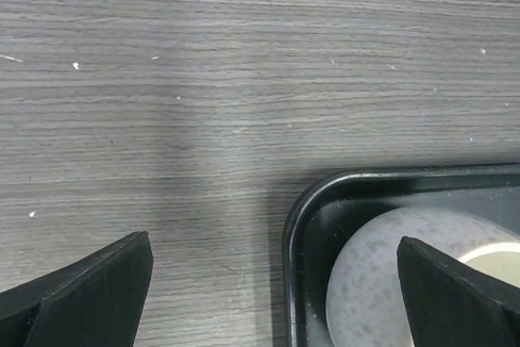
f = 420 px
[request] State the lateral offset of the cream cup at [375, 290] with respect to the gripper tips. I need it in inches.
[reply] Right 1.6 inches
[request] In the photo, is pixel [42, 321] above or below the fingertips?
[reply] Below
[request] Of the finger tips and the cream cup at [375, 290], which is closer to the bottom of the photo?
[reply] The cream cup at [375, 290]
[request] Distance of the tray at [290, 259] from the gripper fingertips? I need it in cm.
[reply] 5.2 centimetres
